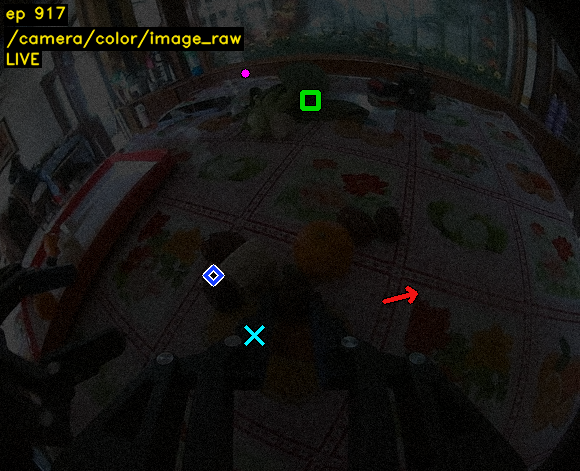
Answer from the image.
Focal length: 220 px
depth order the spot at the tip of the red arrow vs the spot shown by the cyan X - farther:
The spot at the tip of the red arrow
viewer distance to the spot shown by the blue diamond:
13.5 cm
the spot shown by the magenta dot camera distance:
100.9 cm
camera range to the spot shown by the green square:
28.3 cm
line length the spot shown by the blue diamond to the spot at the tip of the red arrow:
12.9 cm
